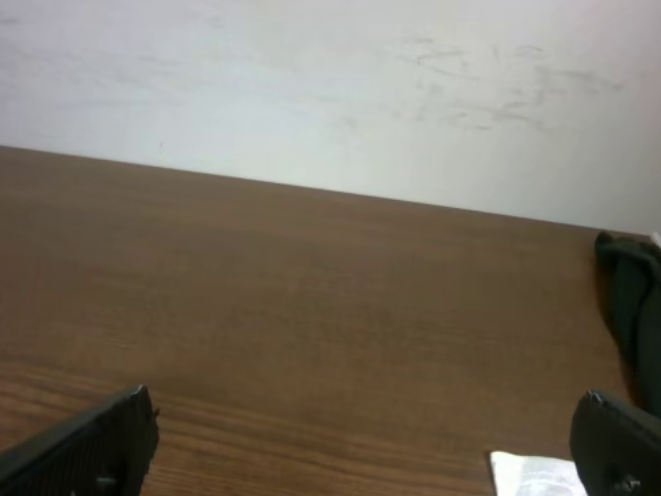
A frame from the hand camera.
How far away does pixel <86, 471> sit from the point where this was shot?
0.075 metres
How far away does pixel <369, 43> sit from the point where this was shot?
0.542 metres
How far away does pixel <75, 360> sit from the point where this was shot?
0.335 metres
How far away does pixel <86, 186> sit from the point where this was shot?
0.592 metres
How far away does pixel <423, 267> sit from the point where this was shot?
0.476 metres
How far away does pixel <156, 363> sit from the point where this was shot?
0.337 metres
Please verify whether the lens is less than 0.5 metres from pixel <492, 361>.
yes
